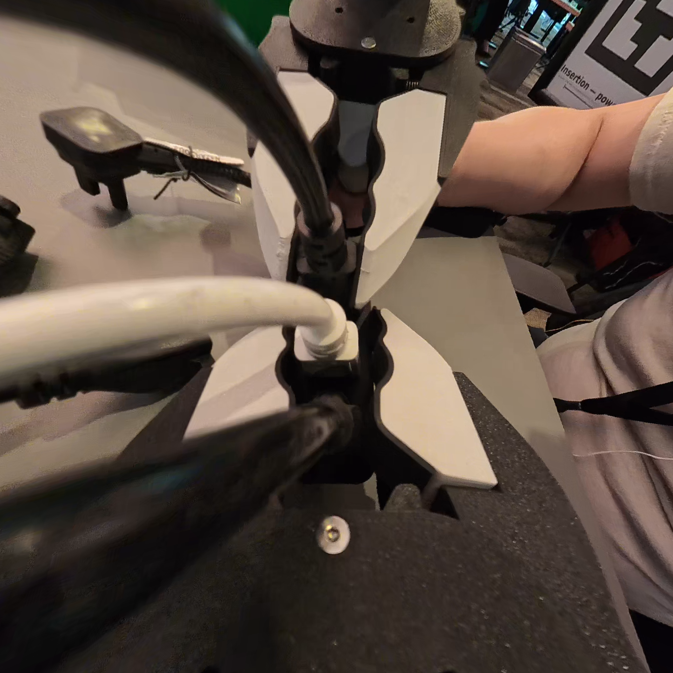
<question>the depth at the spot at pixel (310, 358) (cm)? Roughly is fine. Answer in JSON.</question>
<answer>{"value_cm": 9}</answer>
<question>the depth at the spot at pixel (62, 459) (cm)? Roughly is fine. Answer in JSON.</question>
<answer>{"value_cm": 12}</answer>
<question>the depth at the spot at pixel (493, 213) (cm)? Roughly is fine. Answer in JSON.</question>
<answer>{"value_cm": 31}</answer>
